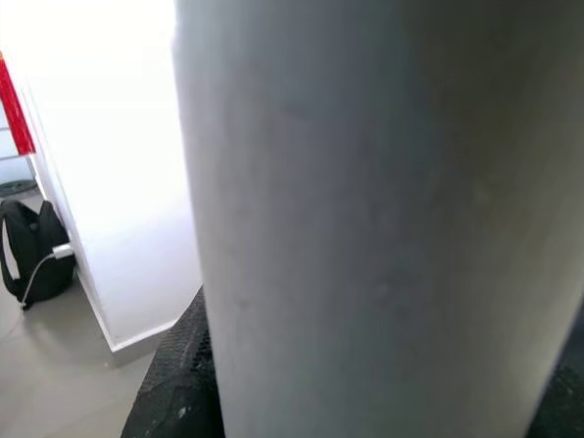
| the leg near x=377, y=219 depth estimate | 0.048 m. |
| distance from camera to point x=70, y=180 | 0.872 m. |
| point x=250, y=248 range from camera | 0.055 m. |
| Distance (point x=392, y=331, the leg near x=377, y=219) | 0.017 m. |
| less depth (point x=171, y=376 vs point x=483, y=46) | Point x=483, y=46. |
| measured depth of point x=433, y=399 | 0.059 m. |
| distance point x=70, y=180 to point x=250, y=248 | 0.952 m. |
